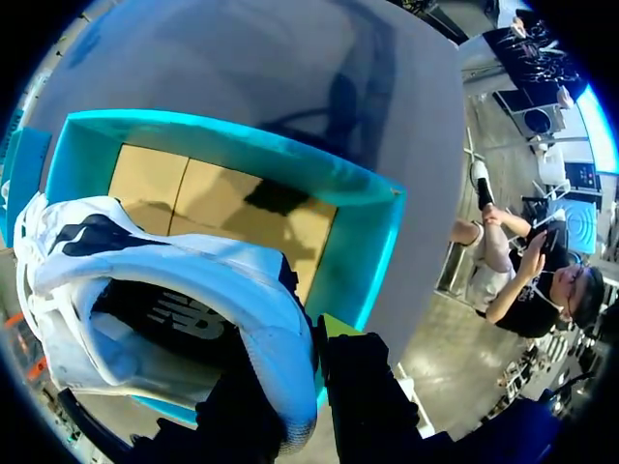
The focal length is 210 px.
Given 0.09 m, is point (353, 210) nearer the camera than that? No.
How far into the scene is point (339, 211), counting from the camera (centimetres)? 25.8
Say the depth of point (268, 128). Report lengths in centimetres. 24.5
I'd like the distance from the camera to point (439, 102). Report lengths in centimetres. 28.9
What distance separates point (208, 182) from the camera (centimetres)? 23.6
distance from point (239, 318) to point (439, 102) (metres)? 0.482
